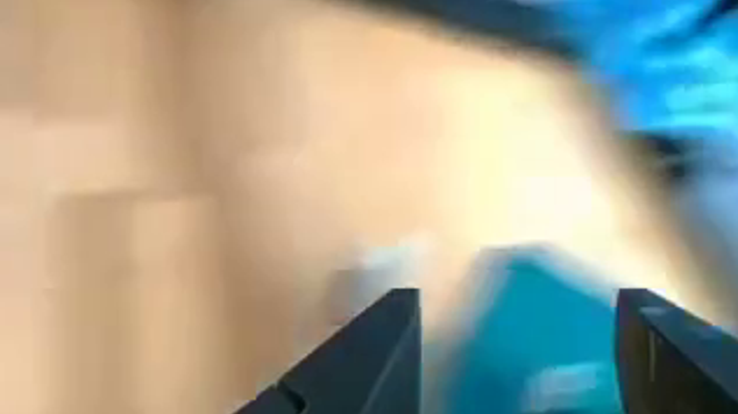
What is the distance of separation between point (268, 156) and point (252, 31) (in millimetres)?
115

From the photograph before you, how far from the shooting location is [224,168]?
15.63 inches

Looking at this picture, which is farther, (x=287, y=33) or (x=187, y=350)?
(x=287, y=33)

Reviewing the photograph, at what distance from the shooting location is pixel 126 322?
312mm

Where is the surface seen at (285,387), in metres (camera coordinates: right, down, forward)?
(-0.008, 0.018, 0.076)

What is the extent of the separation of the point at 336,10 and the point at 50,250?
1.029 feet

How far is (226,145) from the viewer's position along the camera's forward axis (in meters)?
0.409

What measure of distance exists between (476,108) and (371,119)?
0.354 ft

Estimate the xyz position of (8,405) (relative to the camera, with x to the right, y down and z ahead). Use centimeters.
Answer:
(-12.0, 6.7, 27.1)

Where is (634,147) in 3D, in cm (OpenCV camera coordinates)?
(23.0, -5.1, 63.3)

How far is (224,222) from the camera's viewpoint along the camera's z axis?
37.2 cm

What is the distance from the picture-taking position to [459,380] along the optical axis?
0.361m

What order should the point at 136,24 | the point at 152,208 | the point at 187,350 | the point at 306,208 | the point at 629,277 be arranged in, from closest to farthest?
the point at 187,350 < the point at 152,208 < the point at 306,208 < the point at 136,24 < the point at 629,277

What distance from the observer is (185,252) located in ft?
1.146

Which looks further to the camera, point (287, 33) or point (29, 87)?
point (287, 33)

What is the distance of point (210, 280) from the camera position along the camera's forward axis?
345mm

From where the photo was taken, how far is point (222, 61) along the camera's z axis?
0.457 meters

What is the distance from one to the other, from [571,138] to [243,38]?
0.906 ft

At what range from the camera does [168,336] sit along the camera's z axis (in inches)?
12.46

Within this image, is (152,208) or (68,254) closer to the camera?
(68,254)

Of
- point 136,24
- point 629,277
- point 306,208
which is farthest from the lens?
point 629,277

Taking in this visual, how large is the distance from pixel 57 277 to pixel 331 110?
20.9 cm

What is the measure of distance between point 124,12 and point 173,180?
0.129m
